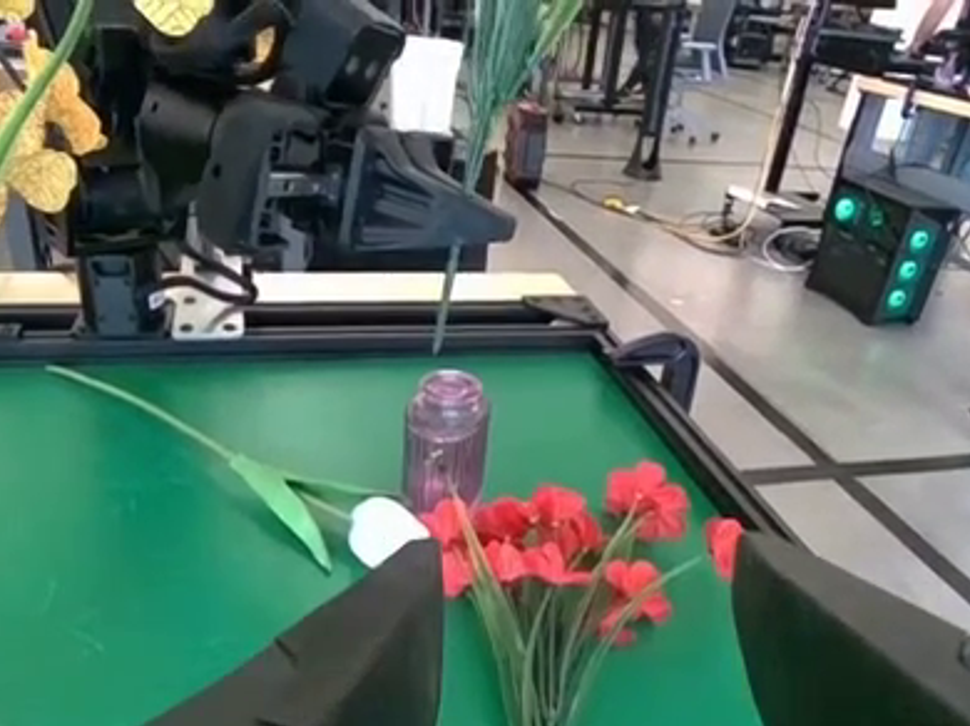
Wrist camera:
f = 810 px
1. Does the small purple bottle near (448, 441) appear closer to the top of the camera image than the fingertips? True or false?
True
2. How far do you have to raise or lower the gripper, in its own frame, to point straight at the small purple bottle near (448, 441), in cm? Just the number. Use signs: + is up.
-9.2
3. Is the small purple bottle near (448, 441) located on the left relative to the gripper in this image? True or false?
True
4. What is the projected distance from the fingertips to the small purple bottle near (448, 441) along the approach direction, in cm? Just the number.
30.0
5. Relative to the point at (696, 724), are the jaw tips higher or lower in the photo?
Higher
